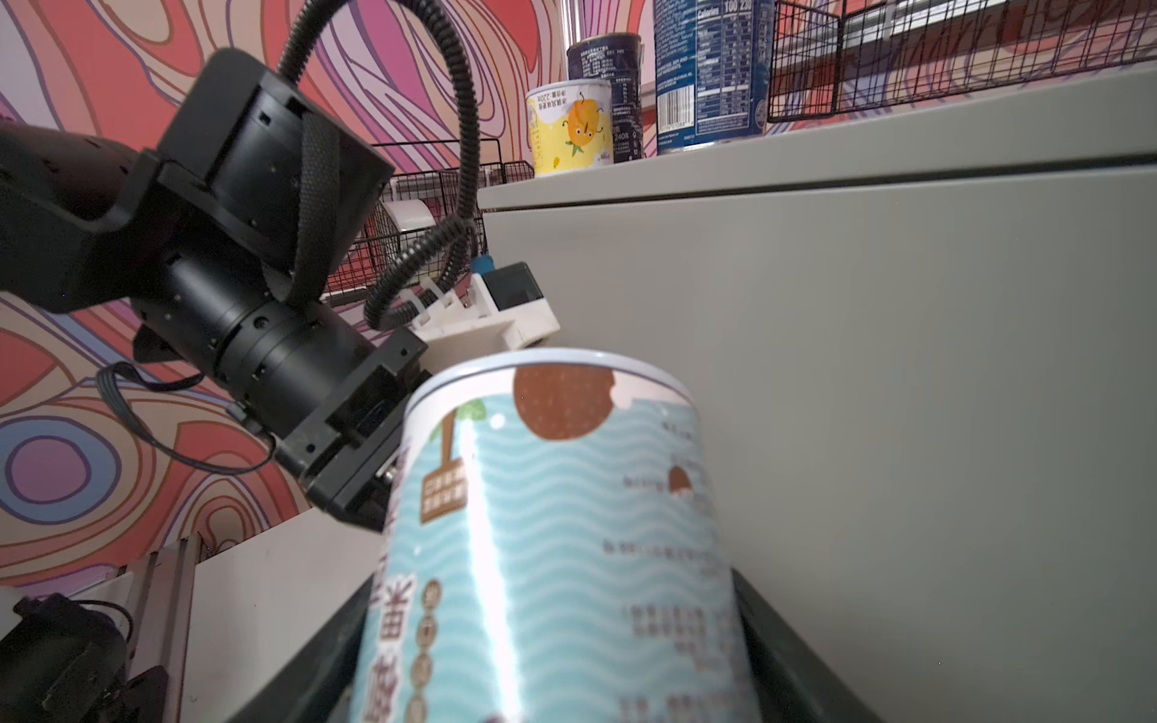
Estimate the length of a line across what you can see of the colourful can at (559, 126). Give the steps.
Actual size ≈ 7.1 cm
Endpoints: (529, 130), (611, 121)
Apparent size = √((611 - 529)² + (130 - 121)²) = 82 px
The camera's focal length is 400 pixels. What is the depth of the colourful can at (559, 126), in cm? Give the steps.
Depth = focal length × actual size / apparent size = 400 × 7.1 / 82 = 34.6 cm
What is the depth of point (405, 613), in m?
0.06
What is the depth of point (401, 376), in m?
0.16
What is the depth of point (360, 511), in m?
0.14
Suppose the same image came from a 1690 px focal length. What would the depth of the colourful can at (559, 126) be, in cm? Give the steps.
Depth = focal length × actual size / apparent size = 1690 × 7.1 / 82 = 146.3 cm
